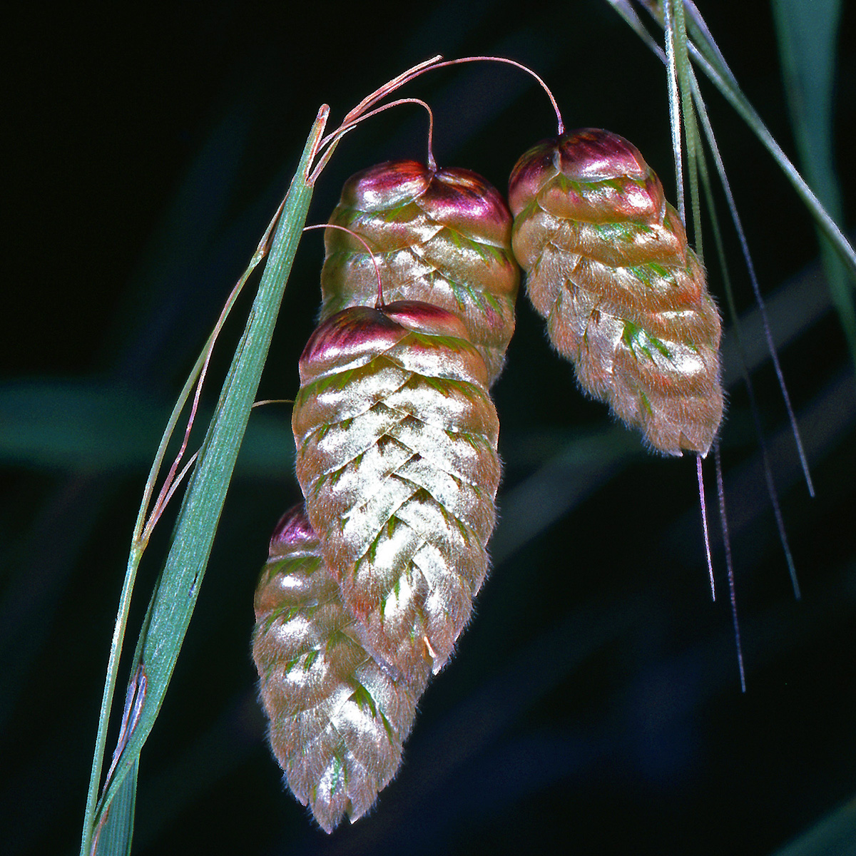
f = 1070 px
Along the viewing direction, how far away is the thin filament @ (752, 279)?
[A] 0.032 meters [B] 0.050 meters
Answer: B
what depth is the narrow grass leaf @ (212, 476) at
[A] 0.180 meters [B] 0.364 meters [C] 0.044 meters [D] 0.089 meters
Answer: C
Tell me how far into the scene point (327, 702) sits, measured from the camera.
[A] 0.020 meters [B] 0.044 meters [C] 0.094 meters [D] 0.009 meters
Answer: B
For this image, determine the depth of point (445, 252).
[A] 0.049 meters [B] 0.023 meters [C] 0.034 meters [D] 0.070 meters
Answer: A
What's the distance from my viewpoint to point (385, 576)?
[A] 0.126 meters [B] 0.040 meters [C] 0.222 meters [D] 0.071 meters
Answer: B
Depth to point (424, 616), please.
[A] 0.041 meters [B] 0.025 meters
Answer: A
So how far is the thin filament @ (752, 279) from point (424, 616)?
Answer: 0.023 meters
